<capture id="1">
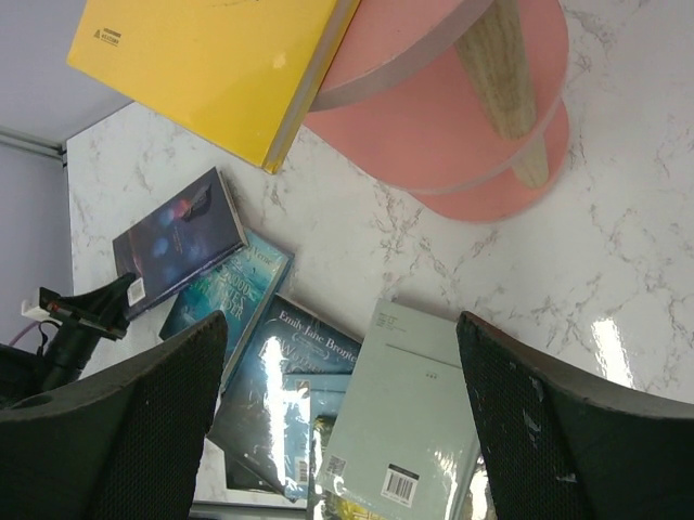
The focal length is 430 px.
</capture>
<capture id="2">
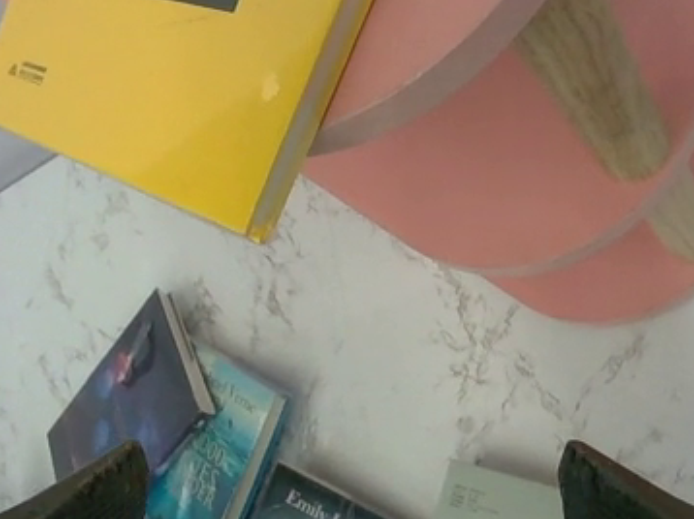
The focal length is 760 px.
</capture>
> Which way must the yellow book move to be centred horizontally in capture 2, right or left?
right
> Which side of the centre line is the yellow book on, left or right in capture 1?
left
